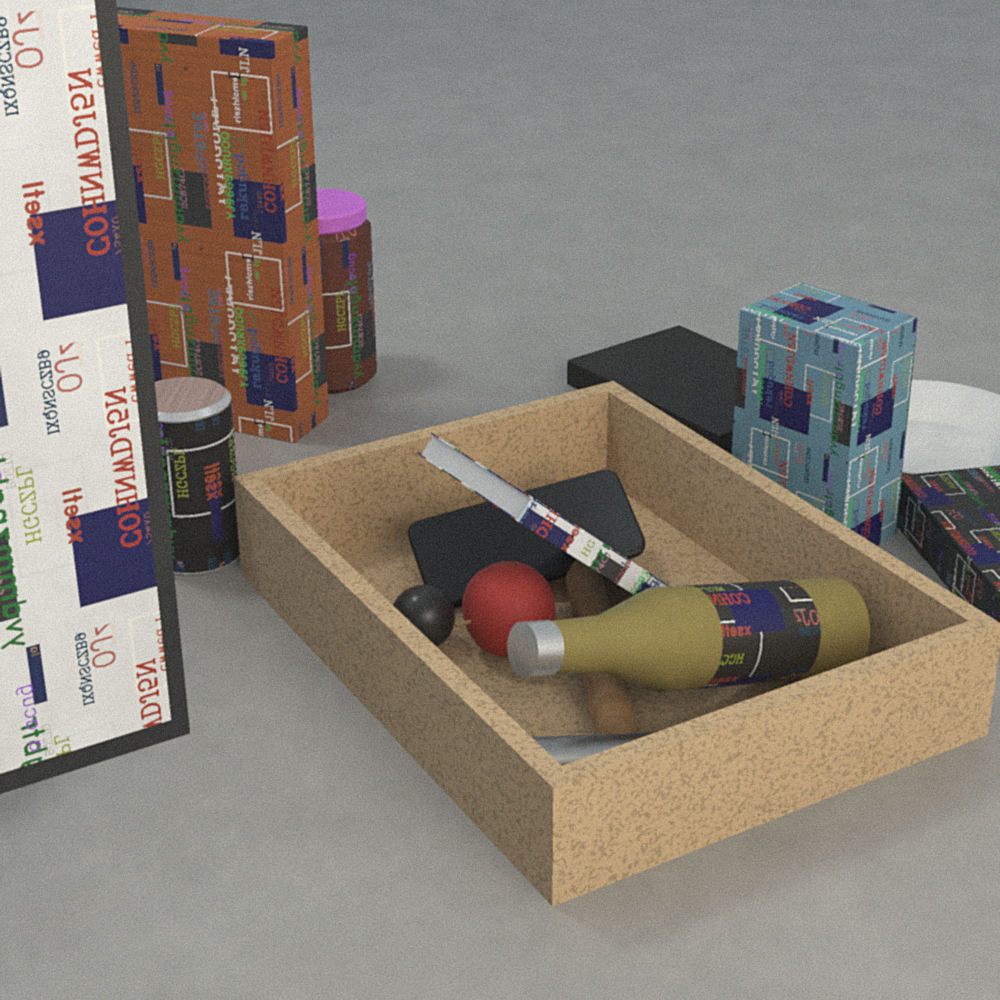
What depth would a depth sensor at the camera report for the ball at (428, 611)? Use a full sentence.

The z-distance from the camera to the ball at (428, 611) is 4 feet.

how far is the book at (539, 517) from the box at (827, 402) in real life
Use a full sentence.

The distance separating the box at (827, 402) and the book at (539, 517) is roughly 1 foot.

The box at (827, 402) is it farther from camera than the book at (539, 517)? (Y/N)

Y.

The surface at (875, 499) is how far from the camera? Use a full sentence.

From where the picture was taken, the surface at (875, 499) is about 4 feet away.

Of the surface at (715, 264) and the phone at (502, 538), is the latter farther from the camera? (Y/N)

N.

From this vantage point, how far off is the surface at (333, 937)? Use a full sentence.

The camera sees the surface at (333, 937) at a depth of 3 feet.

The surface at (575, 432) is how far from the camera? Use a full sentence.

The surface at (575, 432) appears at a camera distance of 4 feet.

